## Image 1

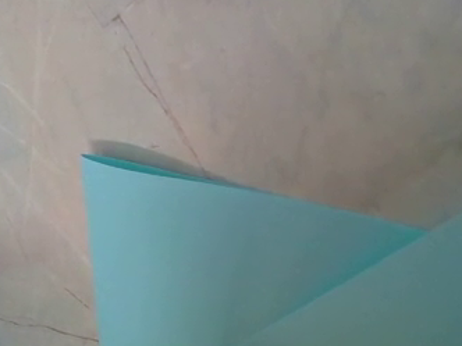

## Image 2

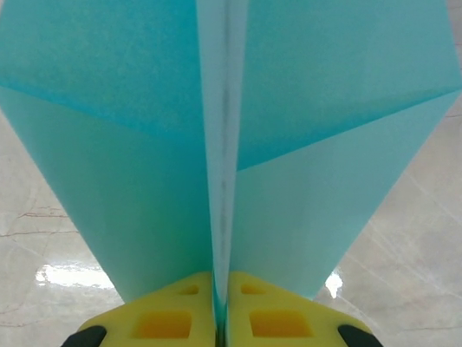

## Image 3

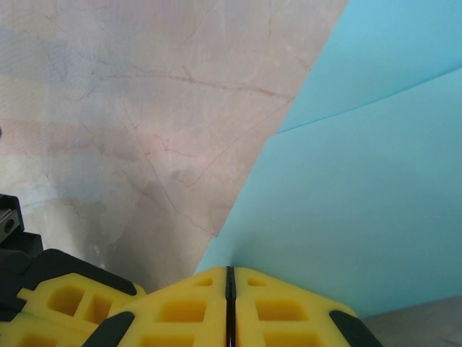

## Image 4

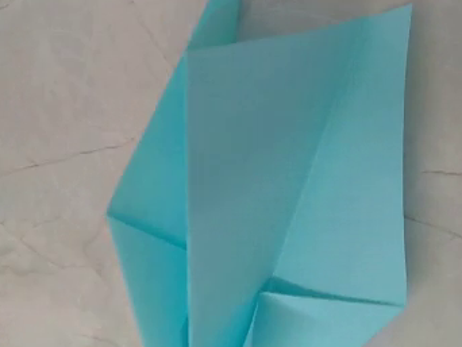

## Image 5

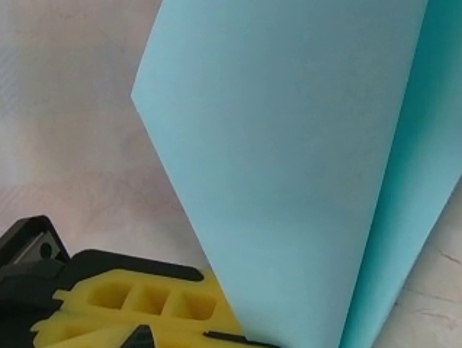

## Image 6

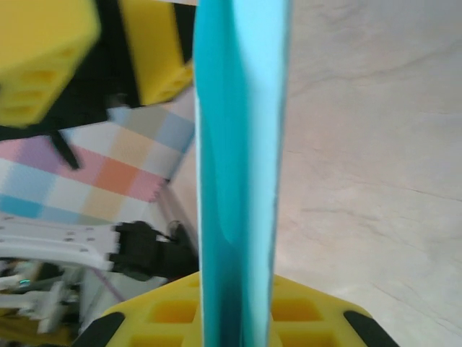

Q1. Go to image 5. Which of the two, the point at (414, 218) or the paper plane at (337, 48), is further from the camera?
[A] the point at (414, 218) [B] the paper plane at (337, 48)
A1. A

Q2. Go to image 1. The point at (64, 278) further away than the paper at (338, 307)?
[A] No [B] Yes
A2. B

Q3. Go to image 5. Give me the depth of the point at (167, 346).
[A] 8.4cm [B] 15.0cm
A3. B

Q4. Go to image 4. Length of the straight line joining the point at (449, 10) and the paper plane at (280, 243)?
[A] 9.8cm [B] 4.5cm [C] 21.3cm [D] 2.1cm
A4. A

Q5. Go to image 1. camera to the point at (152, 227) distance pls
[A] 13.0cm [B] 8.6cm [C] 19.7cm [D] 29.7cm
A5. B

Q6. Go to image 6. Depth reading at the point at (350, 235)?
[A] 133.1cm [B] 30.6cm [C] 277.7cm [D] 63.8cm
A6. B

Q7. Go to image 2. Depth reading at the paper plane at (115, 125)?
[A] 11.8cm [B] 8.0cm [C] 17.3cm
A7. B

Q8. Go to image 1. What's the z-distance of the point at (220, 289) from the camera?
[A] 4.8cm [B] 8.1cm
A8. B

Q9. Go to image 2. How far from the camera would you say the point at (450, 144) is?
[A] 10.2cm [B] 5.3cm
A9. A

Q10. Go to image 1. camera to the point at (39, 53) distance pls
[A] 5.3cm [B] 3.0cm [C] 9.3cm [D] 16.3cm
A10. C

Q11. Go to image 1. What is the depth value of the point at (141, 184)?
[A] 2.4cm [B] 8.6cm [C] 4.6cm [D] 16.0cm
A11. B

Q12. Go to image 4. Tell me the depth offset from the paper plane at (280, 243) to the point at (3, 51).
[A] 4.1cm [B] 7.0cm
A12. B

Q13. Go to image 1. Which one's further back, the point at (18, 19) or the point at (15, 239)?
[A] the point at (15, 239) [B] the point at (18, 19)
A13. A

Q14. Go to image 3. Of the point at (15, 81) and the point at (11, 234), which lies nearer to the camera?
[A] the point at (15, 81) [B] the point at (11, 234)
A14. B

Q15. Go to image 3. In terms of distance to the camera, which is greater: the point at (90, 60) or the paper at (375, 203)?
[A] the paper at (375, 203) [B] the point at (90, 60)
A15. B

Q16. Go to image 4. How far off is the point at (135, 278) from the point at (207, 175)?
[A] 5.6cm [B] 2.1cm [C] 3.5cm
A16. A

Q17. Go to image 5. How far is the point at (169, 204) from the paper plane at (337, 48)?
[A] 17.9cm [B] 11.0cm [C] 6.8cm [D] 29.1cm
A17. A

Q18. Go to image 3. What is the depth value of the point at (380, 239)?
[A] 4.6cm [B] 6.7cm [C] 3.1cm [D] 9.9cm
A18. B

